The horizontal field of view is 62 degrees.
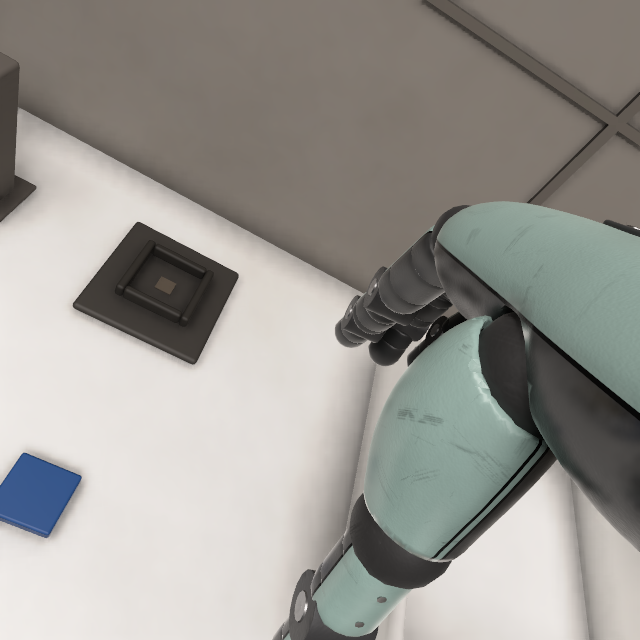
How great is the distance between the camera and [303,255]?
63.9cm

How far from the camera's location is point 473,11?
0.421 m

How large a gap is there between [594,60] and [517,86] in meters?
0.059

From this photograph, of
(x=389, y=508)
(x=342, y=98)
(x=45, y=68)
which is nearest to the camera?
(x=389, y=508)

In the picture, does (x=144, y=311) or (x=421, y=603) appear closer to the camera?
(x=421, y=603)

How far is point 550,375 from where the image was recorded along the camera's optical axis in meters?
0.074

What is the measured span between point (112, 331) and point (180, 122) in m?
0.230

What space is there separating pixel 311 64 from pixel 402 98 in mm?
88

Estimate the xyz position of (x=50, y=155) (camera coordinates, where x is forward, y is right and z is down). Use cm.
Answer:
(55.9, -28.4, -17.4)

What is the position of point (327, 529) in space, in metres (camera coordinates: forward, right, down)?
(0.463, 0.007, 0.183)

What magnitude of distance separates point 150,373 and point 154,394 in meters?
0.021

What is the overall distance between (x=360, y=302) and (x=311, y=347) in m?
0.385

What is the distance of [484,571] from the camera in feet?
1.631

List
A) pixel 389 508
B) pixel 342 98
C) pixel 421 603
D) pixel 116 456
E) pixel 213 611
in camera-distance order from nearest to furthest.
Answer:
pixel 389 508
pixel 213 611
pixel 116 456
pixel 421 603
pixel 342 98

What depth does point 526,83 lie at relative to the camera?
45.0cm

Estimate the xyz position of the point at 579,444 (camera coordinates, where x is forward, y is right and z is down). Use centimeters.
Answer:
(6.8, 3.3, 1.6)

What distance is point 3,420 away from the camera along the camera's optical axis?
395mm

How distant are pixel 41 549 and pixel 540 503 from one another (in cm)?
48.5

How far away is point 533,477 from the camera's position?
9.0cm

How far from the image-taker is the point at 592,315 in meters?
0.071

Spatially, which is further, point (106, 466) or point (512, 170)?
point (512, 170)

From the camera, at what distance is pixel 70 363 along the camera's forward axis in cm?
44.3

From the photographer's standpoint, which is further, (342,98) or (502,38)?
(342,98)
